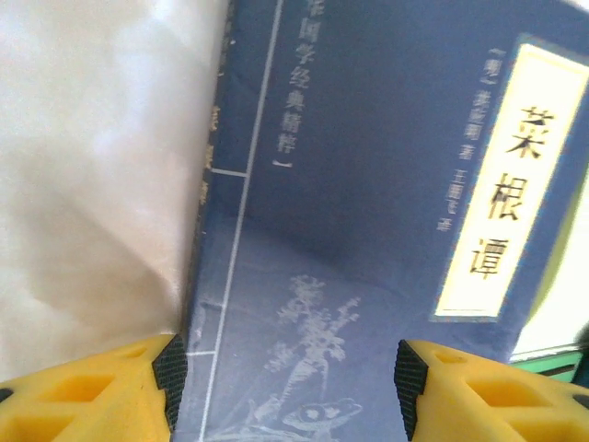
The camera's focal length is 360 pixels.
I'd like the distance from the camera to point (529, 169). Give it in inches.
4.8
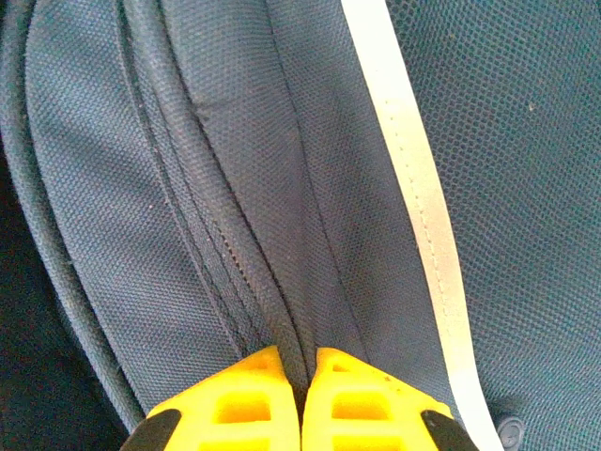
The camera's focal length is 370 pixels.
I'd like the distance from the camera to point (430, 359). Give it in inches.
4.6
